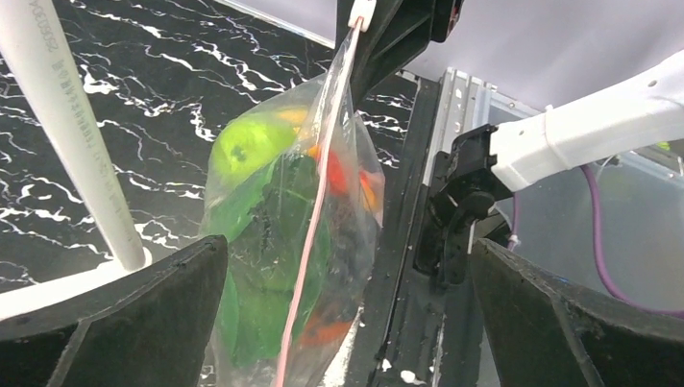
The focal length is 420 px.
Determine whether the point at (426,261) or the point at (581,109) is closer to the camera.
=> The point at (581,109)
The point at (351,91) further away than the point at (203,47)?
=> No
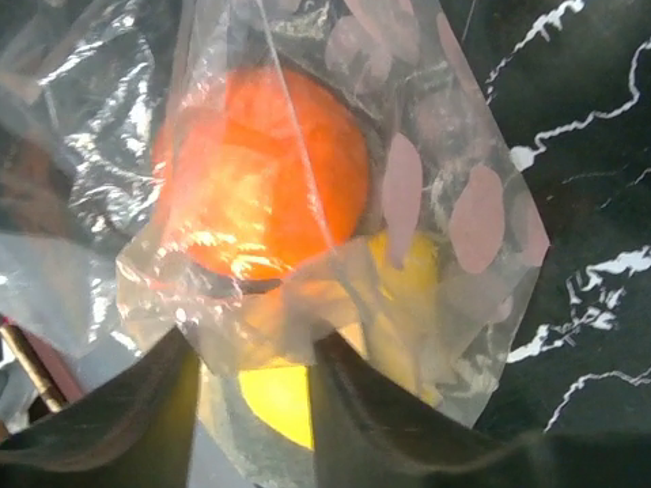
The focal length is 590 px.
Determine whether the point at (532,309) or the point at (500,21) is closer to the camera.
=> The point at (500,21)
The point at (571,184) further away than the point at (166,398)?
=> Yes
